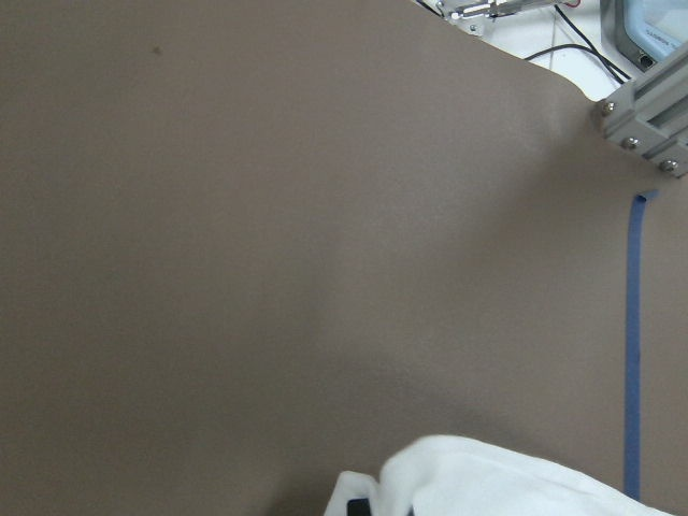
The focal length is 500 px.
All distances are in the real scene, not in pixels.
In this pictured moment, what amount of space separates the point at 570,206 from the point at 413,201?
103 mm

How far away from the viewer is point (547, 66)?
19.60 inches

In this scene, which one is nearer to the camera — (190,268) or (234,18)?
(190,268)

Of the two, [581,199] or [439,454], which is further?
[581,199]

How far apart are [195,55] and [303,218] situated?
0.303 feet

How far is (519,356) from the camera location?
237 millimetres

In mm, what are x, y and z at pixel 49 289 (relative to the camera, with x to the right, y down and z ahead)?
(-103, 10, 175)

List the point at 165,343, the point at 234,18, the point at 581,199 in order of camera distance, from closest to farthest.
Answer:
the point at 165,343 < the point at 234,18 < the point at 581,199

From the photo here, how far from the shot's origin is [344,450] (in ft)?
0.628

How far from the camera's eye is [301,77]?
24.9cm

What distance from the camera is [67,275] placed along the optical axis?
0.178 metres

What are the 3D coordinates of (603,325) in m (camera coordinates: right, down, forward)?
(0.136, 0.034, 0.263)

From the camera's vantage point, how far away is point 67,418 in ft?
0.535

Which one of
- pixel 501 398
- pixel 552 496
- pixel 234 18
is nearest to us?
pixel 552 496

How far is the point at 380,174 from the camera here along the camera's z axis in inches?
9.66

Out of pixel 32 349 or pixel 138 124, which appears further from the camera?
pixel 138 124

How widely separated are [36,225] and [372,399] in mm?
143

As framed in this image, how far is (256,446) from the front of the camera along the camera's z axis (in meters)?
0.181

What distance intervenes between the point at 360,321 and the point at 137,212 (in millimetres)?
100

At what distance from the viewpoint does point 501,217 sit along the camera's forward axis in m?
0.264

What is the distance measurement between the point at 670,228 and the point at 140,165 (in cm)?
30.8

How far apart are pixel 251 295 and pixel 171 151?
70mm

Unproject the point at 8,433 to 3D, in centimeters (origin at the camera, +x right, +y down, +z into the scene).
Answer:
(-10.5, 5.4, 15.6)
